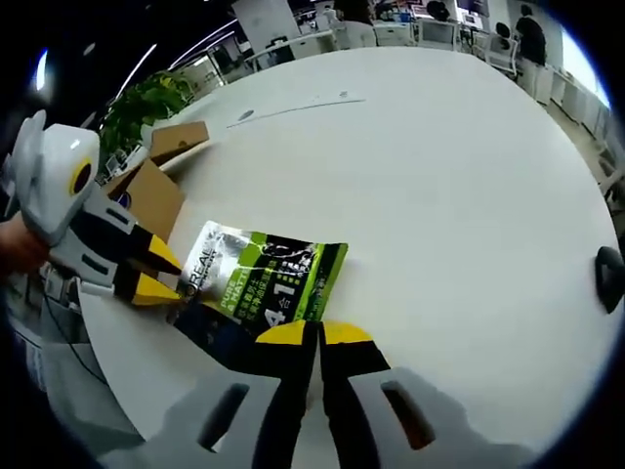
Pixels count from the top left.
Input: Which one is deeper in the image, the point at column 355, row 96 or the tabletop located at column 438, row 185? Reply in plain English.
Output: The point at column 355, row 96 is the more distant one.
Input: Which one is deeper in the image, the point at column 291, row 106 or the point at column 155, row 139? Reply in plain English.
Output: The point at column 291, row 106 is the more distant one.
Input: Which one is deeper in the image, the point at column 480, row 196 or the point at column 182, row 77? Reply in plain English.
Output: The point at column 182, row 77 is the more distant one.
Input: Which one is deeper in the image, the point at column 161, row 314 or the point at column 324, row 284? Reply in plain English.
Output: The point at column 161, row 314 is the more distant one.
